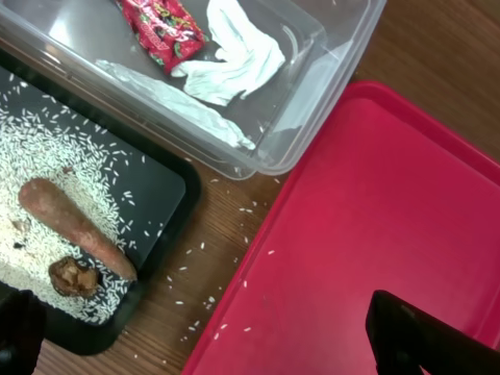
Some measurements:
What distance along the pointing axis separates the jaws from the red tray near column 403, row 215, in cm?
24.5 centimetres
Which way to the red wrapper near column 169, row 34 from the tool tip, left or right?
left
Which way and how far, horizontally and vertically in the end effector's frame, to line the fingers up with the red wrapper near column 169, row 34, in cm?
left by 3.4 centimetres / up by 6.3 centimetres
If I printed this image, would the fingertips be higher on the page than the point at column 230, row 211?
nope
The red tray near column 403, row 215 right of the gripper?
yep
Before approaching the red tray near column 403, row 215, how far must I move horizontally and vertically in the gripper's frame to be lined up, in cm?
right by 21.5 centimetres / down by 11.4 centimetres
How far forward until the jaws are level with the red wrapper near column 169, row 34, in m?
0.271 metres
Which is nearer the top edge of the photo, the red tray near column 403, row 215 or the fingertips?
the red tray near column 403, row 215
